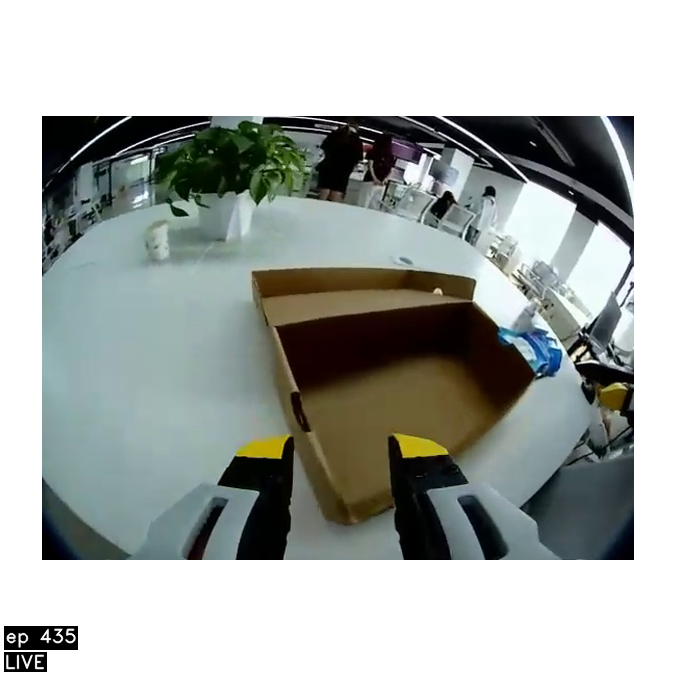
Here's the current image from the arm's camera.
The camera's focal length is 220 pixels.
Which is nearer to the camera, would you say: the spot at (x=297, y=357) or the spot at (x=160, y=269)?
the spot at (x=297, y=357)
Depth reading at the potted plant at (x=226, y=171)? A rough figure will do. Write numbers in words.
thirty centimetres
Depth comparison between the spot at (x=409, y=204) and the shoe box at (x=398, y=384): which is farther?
the spot at (x=409, y=204)
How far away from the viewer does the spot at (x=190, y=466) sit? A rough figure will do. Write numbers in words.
fifteen centimetres
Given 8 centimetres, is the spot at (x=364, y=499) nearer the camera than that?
no
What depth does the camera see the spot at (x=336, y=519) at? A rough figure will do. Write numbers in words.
fifteen centimetres
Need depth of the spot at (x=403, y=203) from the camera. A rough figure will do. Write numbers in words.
two hundred thirteen centimetres
